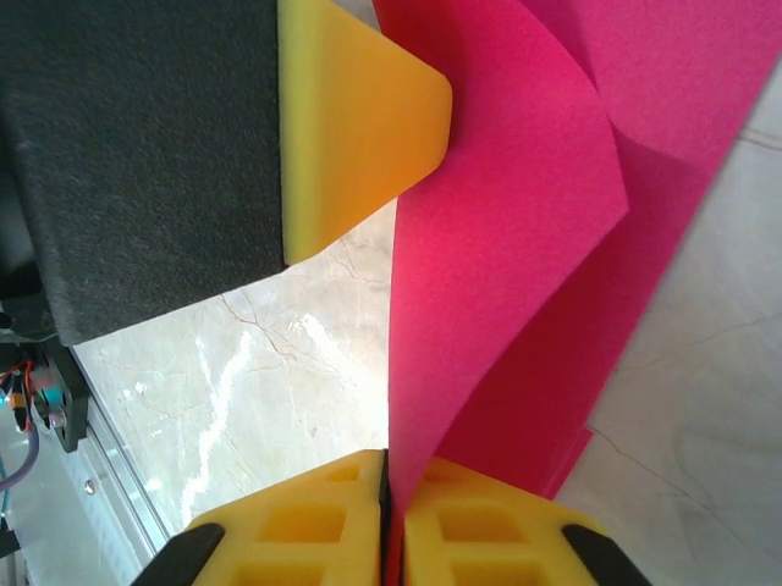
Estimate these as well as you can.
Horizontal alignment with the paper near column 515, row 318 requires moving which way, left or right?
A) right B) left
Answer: A
